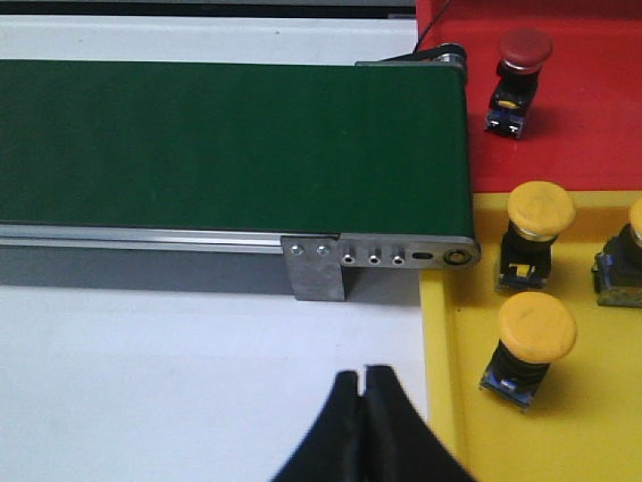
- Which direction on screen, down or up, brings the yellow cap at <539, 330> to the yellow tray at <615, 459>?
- Down
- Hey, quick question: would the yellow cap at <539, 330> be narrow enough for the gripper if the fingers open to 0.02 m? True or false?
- False
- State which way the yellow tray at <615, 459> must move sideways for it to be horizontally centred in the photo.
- Left
